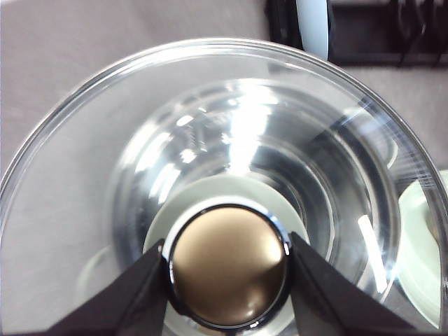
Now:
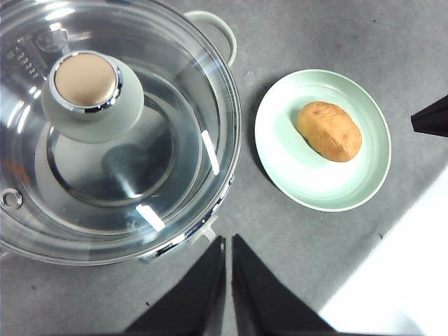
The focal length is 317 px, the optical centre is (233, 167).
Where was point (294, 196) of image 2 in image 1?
[423, 312]
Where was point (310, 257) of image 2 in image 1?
out of view
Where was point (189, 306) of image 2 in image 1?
on the gripper
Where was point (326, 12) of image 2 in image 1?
out of view
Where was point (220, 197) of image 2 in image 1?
hidden
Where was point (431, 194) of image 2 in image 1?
out of view
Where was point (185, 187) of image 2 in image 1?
hidden
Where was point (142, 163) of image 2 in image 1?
hidden
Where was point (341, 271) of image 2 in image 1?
out of view
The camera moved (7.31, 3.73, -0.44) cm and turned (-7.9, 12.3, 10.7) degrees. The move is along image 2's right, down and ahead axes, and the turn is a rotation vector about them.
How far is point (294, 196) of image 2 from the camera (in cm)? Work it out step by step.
Same point in image 1: (423, 312)
Lens distortion: small
Without the rotation = (423, 312) rotated by (7.9, -12.3, -10.7) degrees = (350, 225)
Parallax in x = 350 - 294 = 56 px
Pixels from centre = 350 - 233 = 117 px
Depth = (focal length * move right - pixels from centre * move ahead) / parallax = (317 * 7.31 - 117 * (-0.44)) / 56 = (2317.27 - (-51.48)) / 56 = 2368.75 / 56 = 42.3 cm
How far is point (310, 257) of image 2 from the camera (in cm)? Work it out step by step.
Same point in image 1: out of view, so can't triangulate
Depth ≈ 42.5 cm
